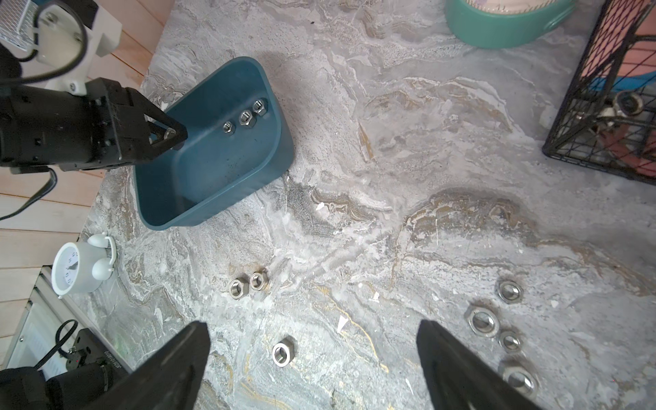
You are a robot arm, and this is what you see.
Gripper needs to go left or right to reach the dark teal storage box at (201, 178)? left
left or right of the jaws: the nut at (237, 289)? left
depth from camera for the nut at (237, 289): 32.3 centimeters
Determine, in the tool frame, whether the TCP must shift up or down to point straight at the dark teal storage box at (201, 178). down
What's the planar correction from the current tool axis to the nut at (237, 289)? left: 11.0 centimeters, down: 15.9 centimeters
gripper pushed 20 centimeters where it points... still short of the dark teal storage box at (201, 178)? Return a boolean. true
